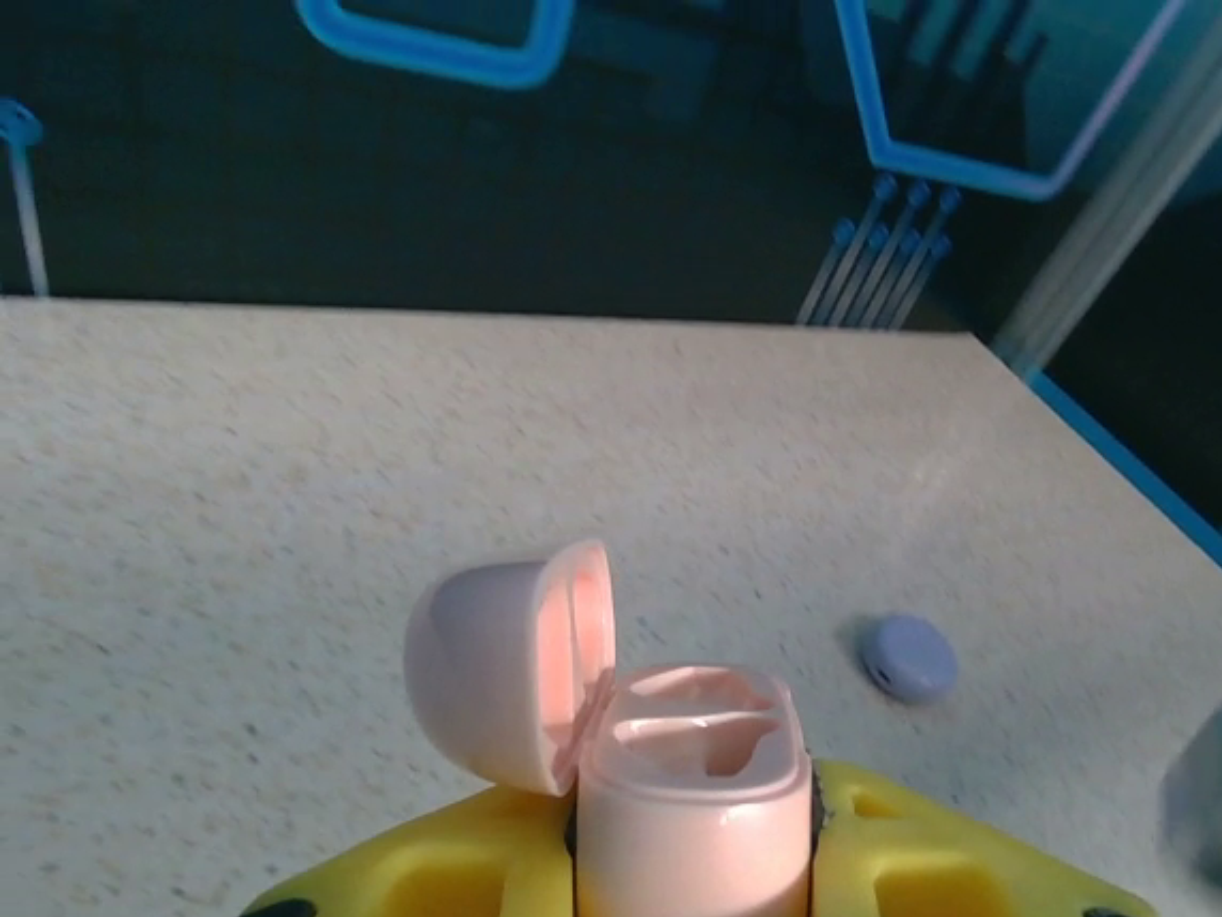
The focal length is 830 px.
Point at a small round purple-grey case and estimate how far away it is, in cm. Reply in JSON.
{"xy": [909, 657], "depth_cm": 41.3}
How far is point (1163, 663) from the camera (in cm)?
51.9
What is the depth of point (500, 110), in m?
0.454
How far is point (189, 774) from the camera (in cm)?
27.6
